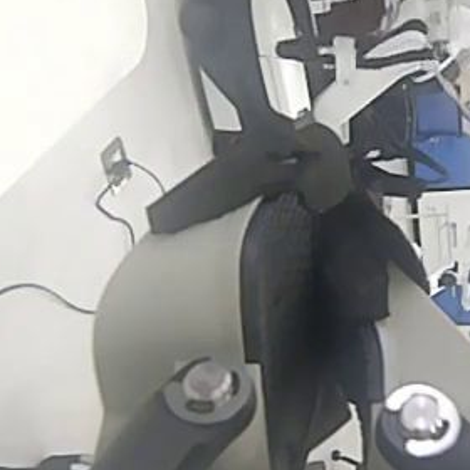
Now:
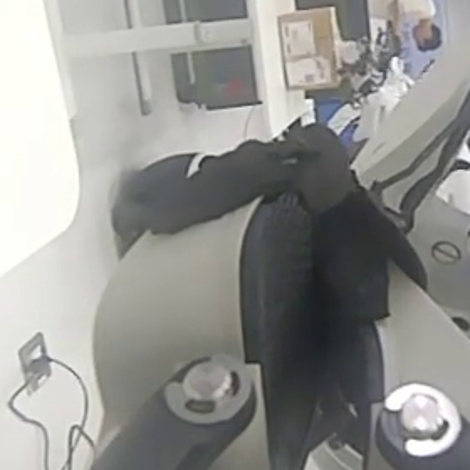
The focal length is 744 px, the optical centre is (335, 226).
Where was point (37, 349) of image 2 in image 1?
[117, 153]
